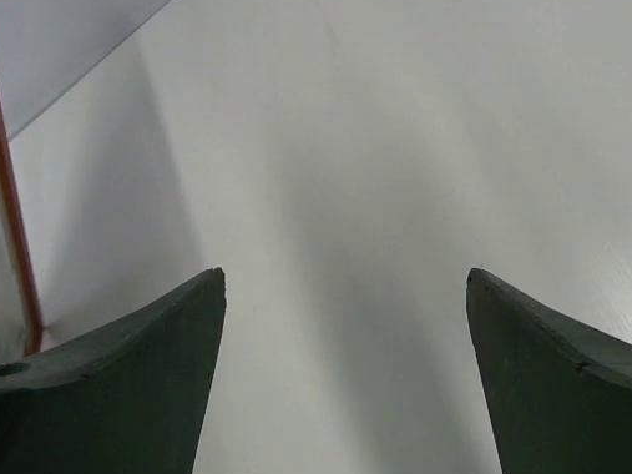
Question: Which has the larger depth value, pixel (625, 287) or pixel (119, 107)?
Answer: Pixel (119, 107).

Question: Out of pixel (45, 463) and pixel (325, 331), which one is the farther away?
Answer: Pixel (325, 331).

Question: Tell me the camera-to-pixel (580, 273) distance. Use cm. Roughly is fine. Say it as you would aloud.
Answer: Thirty-six centimetres.

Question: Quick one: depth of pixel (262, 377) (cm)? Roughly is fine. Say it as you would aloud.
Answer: Forty-nine centimetres.

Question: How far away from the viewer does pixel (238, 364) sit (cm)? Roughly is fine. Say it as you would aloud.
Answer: Fifty centimetres.

